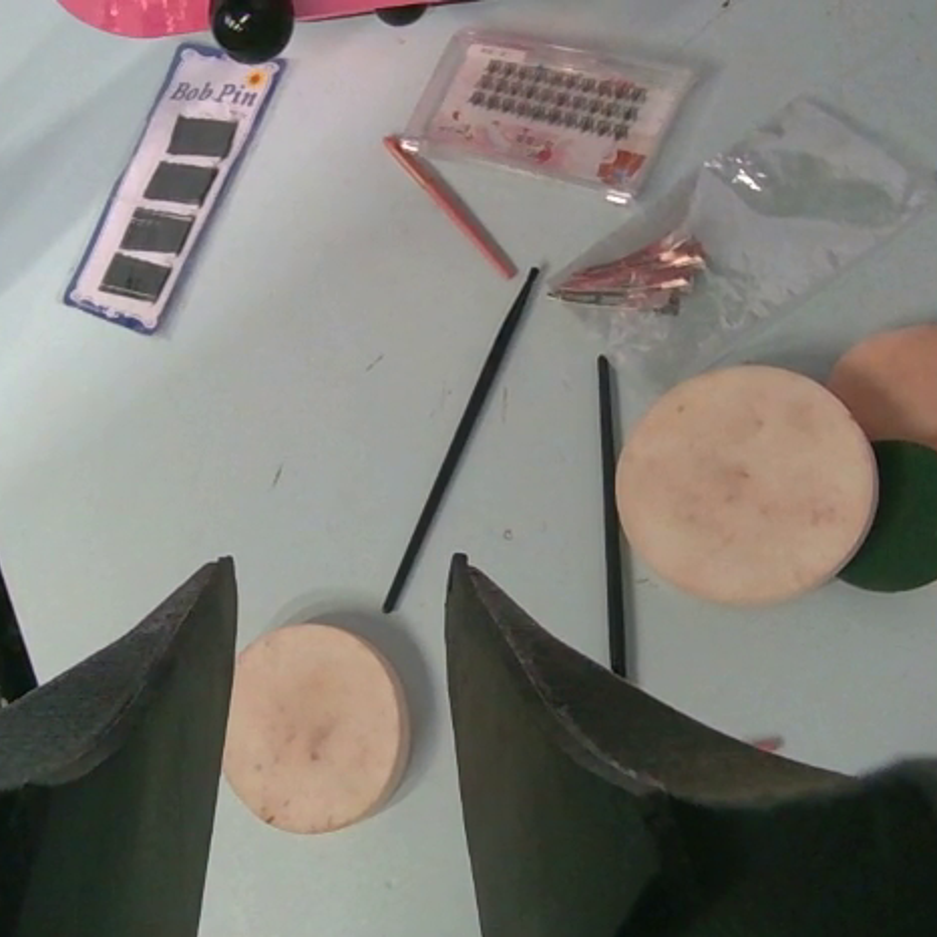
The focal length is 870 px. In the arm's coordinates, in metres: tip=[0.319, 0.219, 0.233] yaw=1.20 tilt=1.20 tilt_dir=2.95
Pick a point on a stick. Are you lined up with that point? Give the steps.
Stick: at (419, 171)
Where the gripper would land if it went straight down: (562, 660)
Error right in the image ≈ -0.052 m
Error up in the image ≈ 0.233 m
Image right, in the arm's axes = (cos(yaw), sin(yaw)) = (cos(1.20), sin(1.20)) = (0.362, 0.932)
Image up, in the arm's axes = (-sin(yaw), cos(yaw)) = (-0.932, 0.362)
Move = error right × image right + error up × image up = -0.052 × (0.362, 0.932) + 0.233 × (-0.932, 0.362) = (-0.236, 0.036) m
Target = tip + move = (0.319, 0.219) + (-0.236, 0.036) = (0.083, 0.255) m
Distance to move = √((-0.236)² + 0.036²) = 0.239 m
Lined up (within 0.02 m)? 0.239 ≥ 0.02, so no
